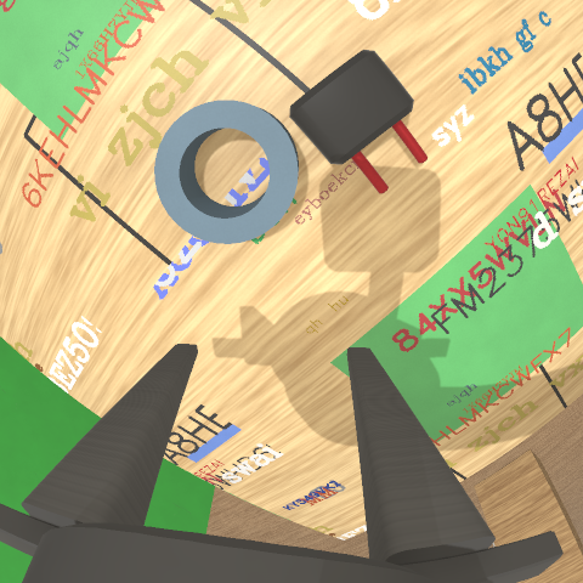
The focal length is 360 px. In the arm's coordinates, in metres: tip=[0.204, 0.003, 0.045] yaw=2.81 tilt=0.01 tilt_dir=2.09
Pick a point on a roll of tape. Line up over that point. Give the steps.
Roll of tape: at (187, 188)
Going straight down, the gripper lands at: (280, 276)
Gap right in the picture: about -0.033 m
Gap up in the picture: about 0.040 m
Picture right, in the arm's axes = (cos(yaw), sin(yaw)) = (cos(2.81), sin(2.81)) = (-0.946, 0.326)
Picture up, in the arm's axes = (-sin(yaw), cos(yaw)) = (-0.326, -0.946)
Move = gap right * picture right + gap up * picture up = -0.033 * (-0.946, 0.326) + 0.040 * (-0.326, -0.946) = (0.018, -0.049) m
Goal = tip + move = (0.204, 0.003) + (0.018, -0.049) = (0.222, -0.046) m
Distance to move = sqrt(0.018^2 + (-0.049)^2) = 0.052 m
Lined up before moving (within 0.02 m)? 0.052 >= 0.02, so no
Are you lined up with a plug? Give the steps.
Plug: at (356, 113)
Going straight down, the gripper lands at: (280, 276)
Gap right in the picture: about 0.027 m
Gap up in the picture: about 0.067 m
Picture right, in the arm's axes = (cos(yaw), sin(yaw)) = (cos(2.81), sin(2.81)) = (-0.946, 0.326)
Picture up, in the arm's axes = (-sin(yaw), cos(yaw)) = (-0.326, -0.946)
Move = gap right * picture right + gap up * picture up = 0.027 * (-0.946, 0.326) + 0.067 * (-0.326, -0.946) = (-0.047, -0.055) m
Goal = tip + move = (0.204, 0.003) + (-0.047, -0.055) = (0.157, -0.052) m
Distance to move = sqrt((-0.047)^2 + (-0.055)^2) = 0.072 m
Lined up (within 0.02 m)? 0.072 >= 0.02, so no
